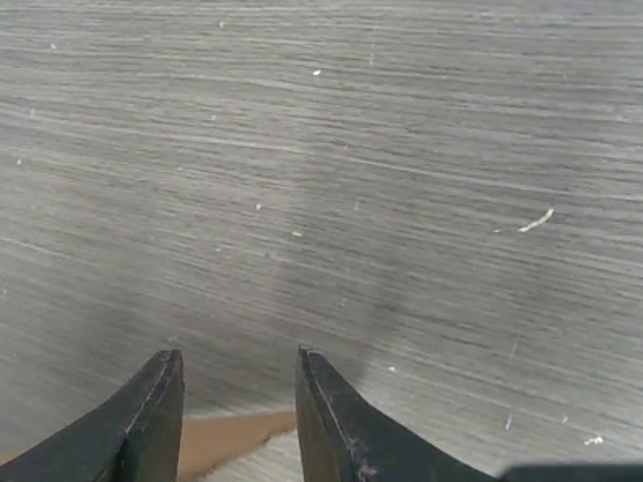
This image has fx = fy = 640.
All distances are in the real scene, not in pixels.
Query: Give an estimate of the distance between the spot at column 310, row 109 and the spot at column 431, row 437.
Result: 13.3 cm.
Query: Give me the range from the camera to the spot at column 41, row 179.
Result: 31.9 cm.
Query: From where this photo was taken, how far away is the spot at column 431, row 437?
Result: 23.0 cm.
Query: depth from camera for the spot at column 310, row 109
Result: 25.8 cm.
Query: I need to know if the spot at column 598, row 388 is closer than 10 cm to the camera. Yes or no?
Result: No.
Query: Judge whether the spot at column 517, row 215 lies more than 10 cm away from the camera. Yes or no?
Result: Yes.
